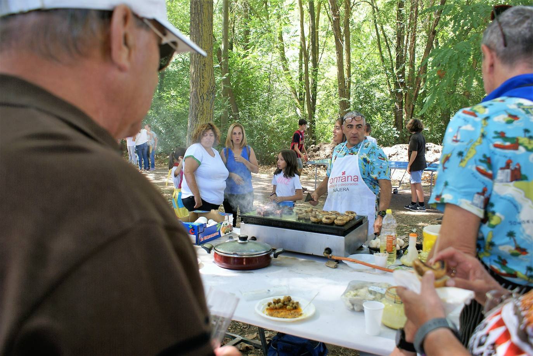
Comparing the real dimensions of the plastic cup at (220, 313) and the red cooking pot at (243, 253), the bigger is the red cooking pot.
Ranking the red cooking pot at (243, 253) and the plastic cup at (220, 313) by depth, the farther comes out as the red cooking pot.
